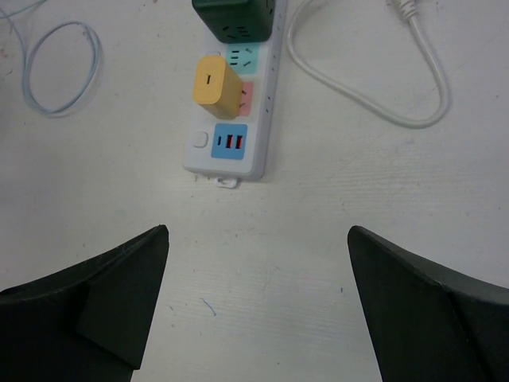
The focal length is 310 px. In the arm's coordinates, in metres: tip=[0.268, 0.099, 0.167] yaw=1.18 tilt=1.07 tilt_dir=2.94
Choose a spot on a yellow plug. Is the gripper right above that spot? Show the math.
Yellow plug: at (218, 85)
Going straight down, the gripper lands at: (313, 239)
Offset right in the picture ≈ -0.061 m
Offset up in the picture ≈ 0.125 m
Picture right, in the arm's axes = (cos(yaw), sin(yaw)) = (cos(1.18), sin(1.18)) = (0.381, 0.925)
Picture up, in the arm's axes = (-sin(yaw), cos(yaw)) = (-0.925, 0.381)
Move = offset right * picture right + offset up * picture up = -0.061 * (0.381, 0.925) + 0.125 * (-0.925, 0.381) = (-0.139, -0.009) m
Target = tip + move = (0.268, 0.099) + (-0.139, -0.009) = (0.129, 0.090) m
Distance to move = sqrt((-0.139)^2 + (-0.009)^2) = 0.139 m
Lined up (within 0.02 m)? 0.139 >= 0.02, so no
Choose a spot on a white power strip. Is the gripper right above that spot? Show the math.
White power strip: at (255, 61)
Going straight down, the gripper lands at: (313, 239)
Offset right in the picture ≈ -0.043 m
Offset up in the picture ≈ 0.166 m
Picture right, in the arm's axes = (cos(yaw), sin(yaw)) = (cos(1.18), sin(1.18)) = (0.381, 0.925)
Picture up, in the arm's axes = (-sin(yaw), cos(yaw)) = (-0.925, 0.381)
Move = offset right * picture right + offset up * picture up = -0.043 * (0.381, 0.925) + 0.166 * (-0.925, 0.381) = (-0.170, 0.023) m
Target = tip + move = (0.268, 0.099) + (-0.170, 0.023) = (0.098, 0.122) m
Distance to move = sqrt((-0.170)^2 + 0.023^2) = 0.172 m
Lined up (within 0.02 m)? 0.172 >= 0.02, so no
